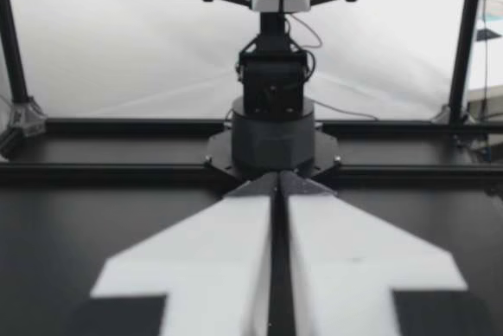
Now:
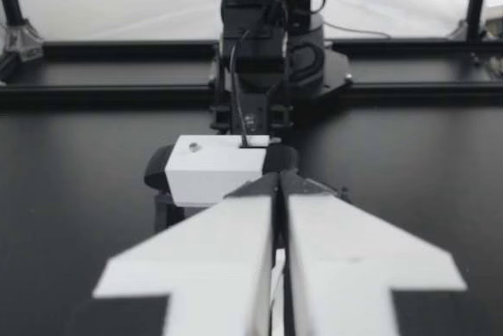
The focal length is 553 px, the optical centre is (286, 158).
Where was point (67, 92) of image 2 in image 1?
[68, 169]
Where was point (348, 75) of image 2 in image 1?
[337, 157]
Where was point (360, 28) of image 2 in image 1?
[349, 109]
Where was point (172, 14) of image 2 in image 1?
[170, 92]
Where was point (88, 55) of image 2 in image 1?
[89, 132]
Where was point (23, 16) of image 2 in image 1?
[29, 94]
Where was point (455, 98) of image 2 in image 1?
[439, 180]
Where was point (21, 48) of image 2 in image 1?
[24, 125]
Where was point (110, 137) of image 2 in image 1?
[108, 215]
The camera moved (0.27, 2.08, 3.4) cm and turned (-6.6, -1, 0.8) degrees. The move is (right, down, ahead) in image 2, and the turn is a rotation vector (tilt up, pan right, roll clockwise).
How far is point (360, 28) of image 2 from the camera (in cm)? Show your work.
In image 1: (349, 109)
Lens distortion: small
With the camera's turn undone = (349, 109) rotated by (6.6, 1, -0.8) degrees = (359, 43)
Disparity in y = 43 − 28 = 15 px
Pixels from centre = 43 − 158 = -115 px
Depth = (focal length × move down − pixels from centre × move ahead) / disparity = (553 × 2.08 − (-115) × 3.4) / 15 = (1150.24 − (-391)) / 15 = 1541.24 / 15 = 102.7 cm
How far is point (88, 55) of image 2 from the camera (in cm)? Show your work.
In image 1: (89, 132)
Lens distortion: small
With the camera's turn undone = (89, 132) rotated by (6.6, 1, -0.8) degrees = (97, 71)
Disparity in y = 71 − 55 = 16 px
Pixels from centre = 71 − 158 = -87 px
Depth = (focal length × move down − pixels from centre × move ahead) / disparity = (553 × 2.08 − (-87) × 3.4) / 16 = (1150.24 − (-295.8)) / 16 = 1446.04 / 16 = 90.4 cm
